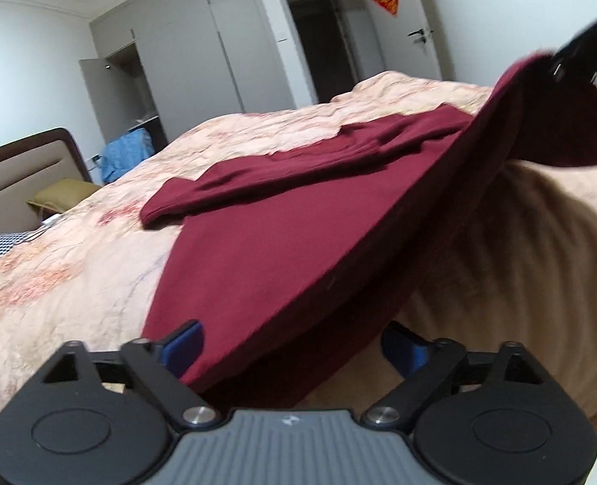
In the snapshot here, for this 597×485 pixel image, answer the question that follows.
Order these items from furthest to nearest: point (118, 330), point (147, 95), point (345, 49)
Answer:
point (345, 49) → point (147, 95) → point (118, 330)

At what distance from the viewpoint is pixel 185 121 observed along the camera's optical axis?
2.814 m

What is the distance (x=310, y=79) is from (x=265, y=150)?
8.159ft

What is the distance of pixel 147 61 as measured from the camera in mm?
2513

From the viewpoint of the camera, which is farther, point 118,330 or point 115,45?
point 115,45

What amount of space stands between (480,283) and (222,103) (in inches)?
120.01

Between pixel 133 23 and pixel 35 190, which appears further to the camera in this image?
pixel 133 23

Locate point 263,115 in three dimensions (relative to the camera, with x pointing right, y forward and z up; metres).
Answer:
(-0.190, 1.641, 0.709)

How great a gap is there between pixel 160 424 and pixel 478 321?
0.160 metres

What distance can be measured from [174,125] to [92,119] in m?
0.859

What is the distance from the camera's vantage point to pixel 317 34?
12.291 ft

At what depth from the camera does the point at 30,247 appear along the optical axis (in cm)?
55.4

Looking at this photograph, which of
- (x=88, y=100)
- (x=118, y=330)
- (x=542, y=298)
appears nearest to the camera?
(x=542, y=298)

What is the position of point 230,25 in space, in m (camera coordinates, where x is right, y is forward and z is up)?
(-0.633, 2.424, 2.076)

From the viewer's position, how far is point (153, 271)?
261mm

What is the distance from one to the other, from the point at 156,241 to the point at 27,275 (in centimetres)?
29.2

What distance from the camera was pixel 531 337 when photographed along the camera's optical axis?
0.133 m

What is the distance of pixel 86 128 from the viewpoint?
86.80 inches

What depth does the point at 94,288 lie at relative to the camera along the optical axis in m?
0.257

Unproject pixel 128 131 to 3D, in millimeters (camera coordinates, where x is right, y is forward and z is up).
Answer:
(-1823, 2882, 1211)

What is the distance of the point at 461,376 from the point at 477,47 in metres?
2.629

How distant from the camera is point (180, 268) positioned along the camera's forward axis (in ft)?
0.811

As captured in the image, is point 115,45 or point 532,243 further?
point 115,45
